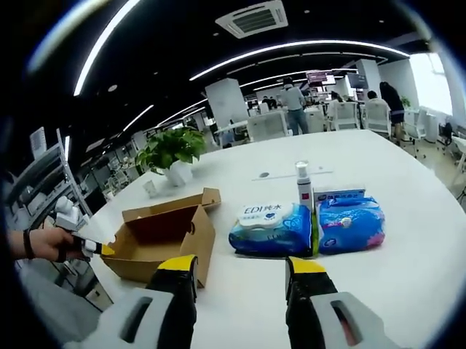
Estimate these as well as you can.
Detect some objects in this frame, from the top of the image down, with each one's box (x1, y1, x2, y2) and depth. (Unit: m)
1. white office chair: [332, 103, 360, 131], 1.959 m
2. white office chair: [247, 111, 288, 142], 1.768 m
3. green potted plant: [136, 127, 205, 186], 0.653 m
4. white office chair: [114, 169, 130, 188], 4.111 m
5. white cup: [143, 180, 157, 198], 0.742 m
6. brown cardboard box: [102, 188, 221, 287], 0.397 m
7. blue wet wipes pack: [317, 197, 385, 254], 0.194 m
8. blue wet wipes pack: [229, 203, 311, 257], 0.240 m

